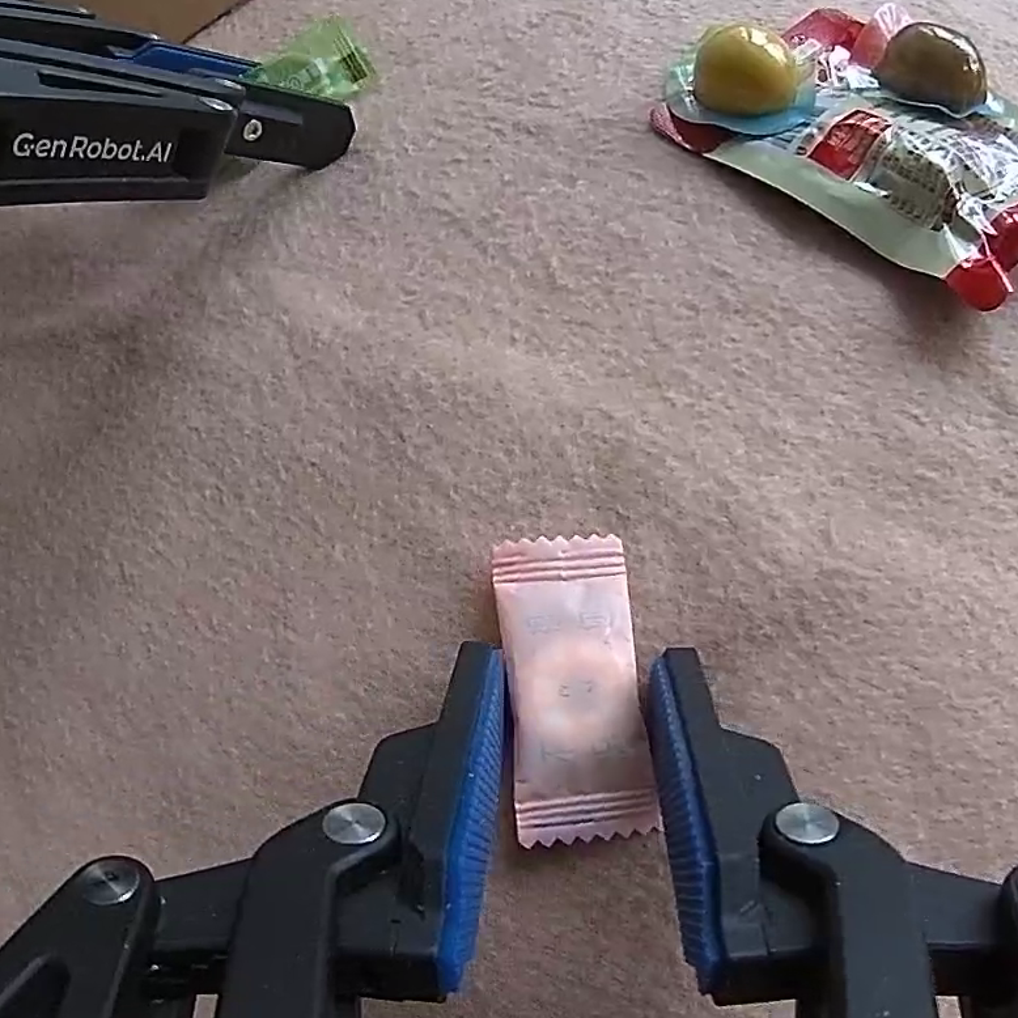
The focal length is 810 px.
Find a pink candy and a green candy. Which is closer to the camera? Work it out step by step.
Pink candy: at (563, 609), depth ≈ 12.3 cm
Green candy: at (322, 66), depth ≈ 20.1 cm
Comparison: 12.3 < 20.1
Closer to the camera: pink candy
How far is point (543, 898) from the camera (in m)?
0.110
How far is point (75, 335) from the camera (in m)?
0.172
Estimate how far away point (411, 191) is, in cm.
18.5
